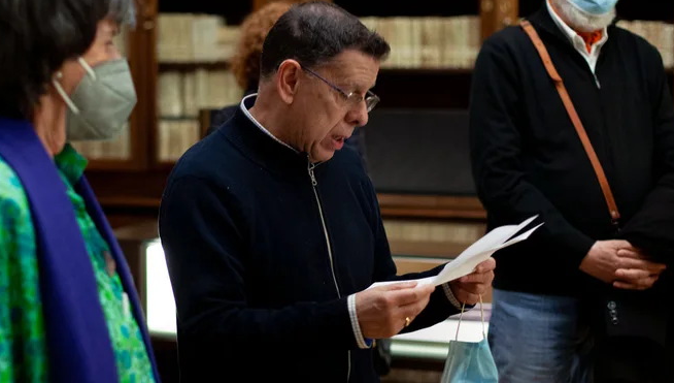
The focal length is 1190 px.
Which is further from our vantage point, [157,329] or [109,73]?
[157,329]

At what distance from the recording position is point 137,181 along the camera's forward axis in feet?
18.4

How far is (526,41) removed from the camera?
119 inches

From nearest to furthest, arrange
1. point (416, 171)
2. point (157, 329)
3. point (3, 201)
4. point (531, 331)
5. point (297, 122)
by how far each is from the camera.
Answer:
point (3, 201), point (297, 122), point (531, 331), point (157, 329), point (416, 171)

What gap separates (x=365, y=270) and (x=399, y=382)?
3.31 m

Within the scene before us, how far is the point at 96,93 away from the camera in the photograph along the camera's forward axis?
1.44 m

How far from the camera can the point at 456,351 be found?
2.32 m

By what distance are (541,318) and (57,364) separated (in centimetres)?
181

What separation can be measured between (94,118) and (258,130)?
0.56 metres

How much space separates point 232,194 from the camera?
6.29 feet

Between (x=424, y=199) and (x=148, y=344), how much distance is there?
3.82 meters

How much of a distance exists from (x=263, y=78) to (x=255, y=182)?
197 millimetres

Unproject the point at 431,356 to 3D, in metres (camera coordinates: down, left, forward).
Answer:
(0.59, -0.34, 4.26)

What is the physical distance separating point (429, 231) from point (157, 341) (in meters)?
1.80

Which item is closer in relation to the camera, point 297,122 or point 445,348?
point 297,122

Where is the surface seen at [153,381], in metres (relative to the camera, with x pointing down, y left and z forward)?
(0.25, 0.24, 1.52)

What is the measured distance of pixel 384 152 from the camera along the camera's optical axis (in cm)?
545

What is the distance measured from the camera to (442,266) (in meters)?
2.14

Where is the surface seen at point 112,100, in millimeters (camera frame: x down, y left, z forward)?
(-113, 279, 1472)

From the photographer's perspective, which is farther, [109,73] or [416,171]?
[416,171]

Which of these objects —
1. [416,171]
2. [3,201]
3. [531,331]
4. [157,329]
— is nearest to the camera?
[3,201]

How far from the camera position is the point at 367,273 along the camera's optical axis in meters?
2.09

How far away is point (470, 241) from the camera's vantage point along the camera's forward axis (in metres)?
5.13
